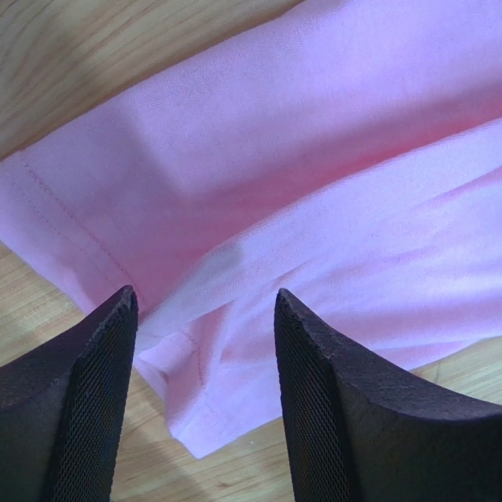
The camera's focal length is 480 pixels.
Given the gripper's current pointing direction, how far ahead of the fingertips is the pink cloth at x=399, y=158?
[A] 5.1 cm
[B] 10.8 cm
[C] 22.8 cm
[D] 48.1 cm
[A]
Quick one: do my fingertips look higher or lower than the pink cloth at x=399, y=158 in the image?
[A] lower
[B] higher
[A]
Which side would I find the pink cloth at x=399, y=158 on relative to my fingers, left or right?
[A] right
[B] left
[A]
